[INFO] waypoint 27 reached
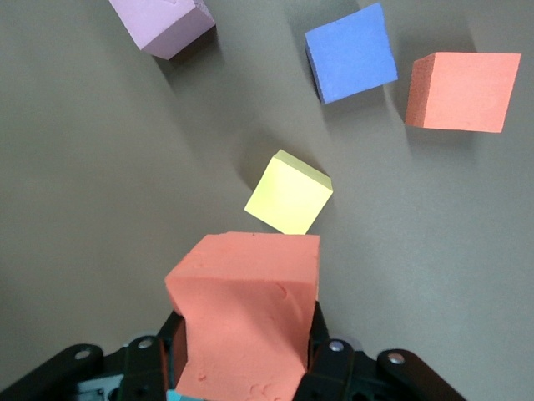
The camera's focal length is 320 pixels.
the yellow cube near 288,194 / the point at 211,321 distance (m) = 0.185
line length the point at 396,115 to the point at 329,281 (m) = 0.201
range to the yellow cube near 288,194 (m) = 0.301
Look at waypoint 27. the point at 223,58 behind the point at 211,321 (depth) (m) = 0.201
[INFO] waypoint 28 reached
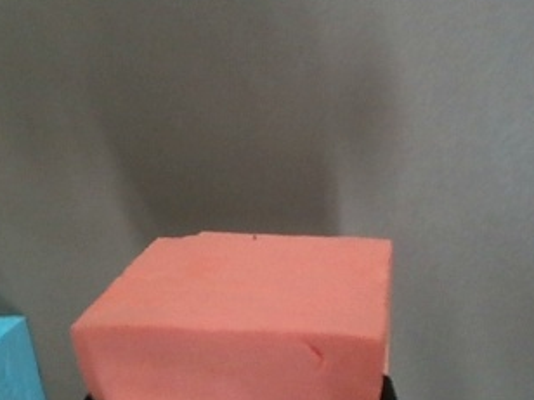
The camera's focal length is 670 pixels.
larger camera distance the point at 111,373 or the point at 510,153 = point at 510,153
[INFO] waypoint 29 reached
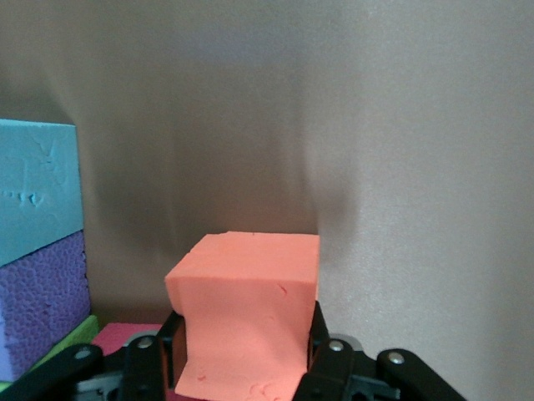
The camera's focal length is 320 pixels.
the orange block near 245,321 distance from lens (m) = 0.130
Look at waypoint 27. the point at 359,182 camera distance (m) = 0.349
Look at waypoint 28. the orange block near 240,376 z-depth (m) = 0.130
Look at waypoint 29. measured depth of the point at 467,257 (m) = 0.171
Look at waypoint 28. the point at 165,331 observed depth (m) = 0.130
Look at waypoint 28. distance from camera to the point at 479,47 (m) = 0.216
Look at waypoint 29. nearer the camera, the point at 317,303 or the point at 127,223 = point at 317,303
